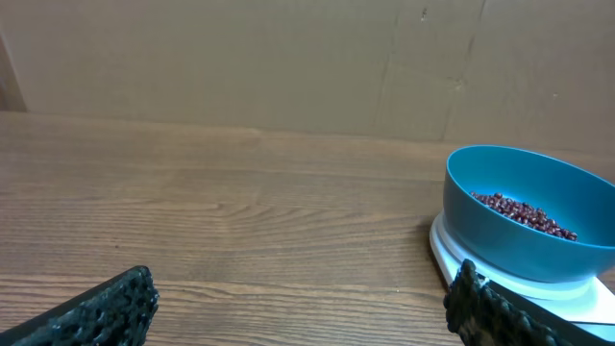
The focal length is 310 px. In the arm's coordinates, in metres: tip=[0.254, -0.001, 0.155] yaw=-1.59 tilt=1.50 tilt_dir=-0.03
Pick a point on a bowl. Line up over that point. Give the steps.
Bowl: at (524, 239)
Spot straight below the gripper: below the picture
Gap right in the picture ≈ 0.179 m
Gap up in the picture ≈ 0.119 m
Picture right, in the arm's axes = (cos(yaw), sin(yaw)) = (cos(-1.59), sin(-1.59)) = (-0.019, -1.000)
Picture up, in the arm's axes = (-sin(yaw), cos(yaw)) = (1.000, -0.019)
Move = gap right × picture right + gap up × picture up = 0.179 × (-0.019, -1.000) + 0.119 × (1.000, -0.019) = (0.116, -0.181) m
Goal = tip + move = (0.254, -0.001) + (0.116, -0.181) = (0.370, -0.182) m
Distance to move = √(0.116² + (-0.181)²) = 0.215 m
Lined up to begin with (within 0.02 m)? 0.215 ≥ 0.02, so no
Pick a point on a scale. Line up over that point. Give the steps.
Scale: at (444, 252)
Spot straight below the gripper: below the picture
Gap right in the picture ≈ 0.157 m
Gap up in the picture ≈ 0.173 m
Picture right, in the arm's axes = (cos(yaw), sin(yaw)) = (cos(-1.59), sin(-1.59)) = (-0.019, -1.000)
Picture up, in the arm's axes = (-sin(yaw), cos(yaw)) = (1.000, -0.019)
Move = gap right × picture right + gap up × picture up = 0.157 × (-0.019, -1.000) + 0.173 × (1.000, -0.019) = (0.170, -0.160) m
Goal = tip + move = (0.254, -0.001) + (0.170, -0.160) = (0.424, -0.161) m
Distance to move = √(0.170² + (-0.160)²) = 0.233 m
Lined up to begin with (within 0.02 m)? 0.233 ≥ 0.02, so no
